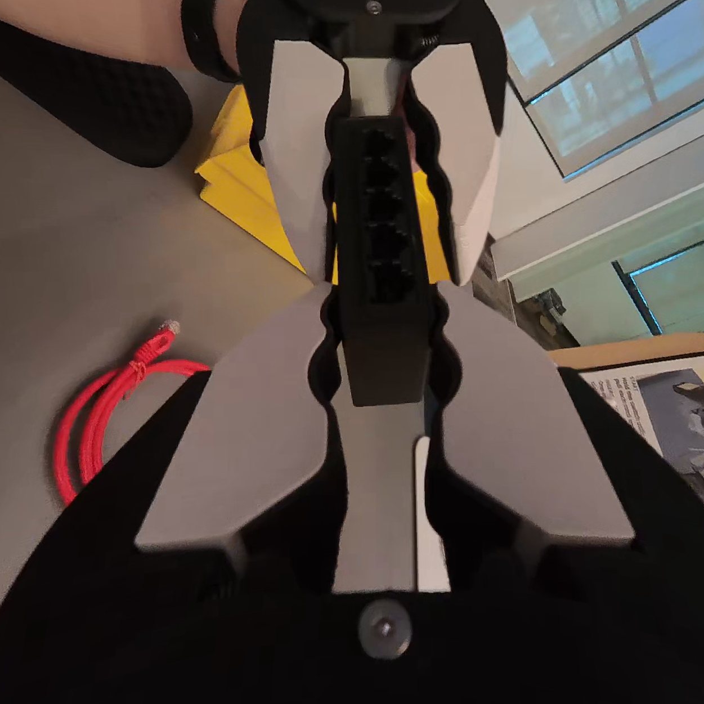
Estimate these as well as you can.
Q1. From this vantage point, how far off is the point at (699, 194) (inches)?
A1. 113.4

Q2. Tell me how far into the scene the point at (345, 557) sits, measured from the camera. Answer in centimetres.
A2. 41.2

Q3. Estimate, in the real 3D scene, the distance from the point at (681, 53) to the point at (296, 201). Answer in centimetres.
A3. 355.6

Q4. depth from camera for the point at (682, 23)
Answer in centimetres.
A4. 231.0

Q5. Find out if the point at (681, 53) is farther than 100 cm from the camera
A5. Yes

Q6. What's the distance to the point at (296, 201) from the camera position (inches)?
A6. 5.9

